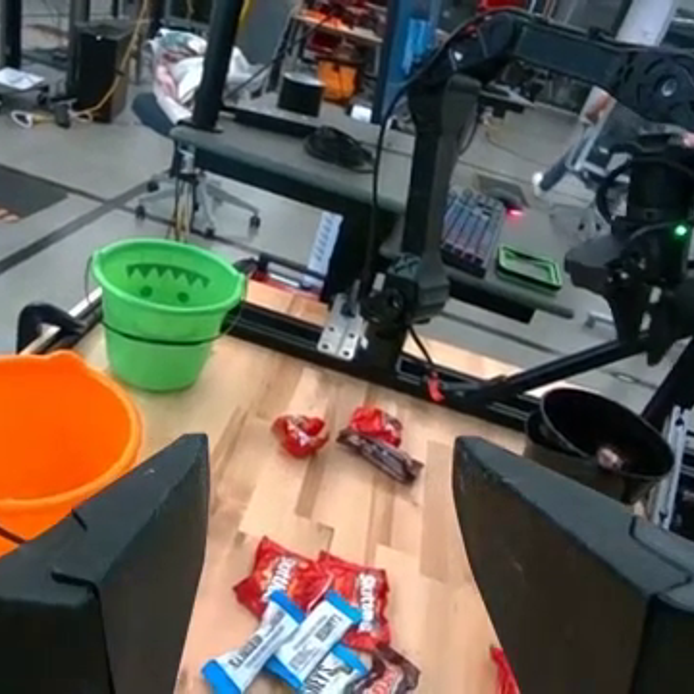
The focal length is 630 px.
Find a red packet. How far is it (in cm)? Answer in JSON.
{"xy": [286, 571], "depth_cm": 54.1}
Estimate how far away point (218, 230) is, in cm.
329.0
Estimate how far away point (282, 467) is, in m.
0.68
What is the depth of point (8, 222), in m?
2.89
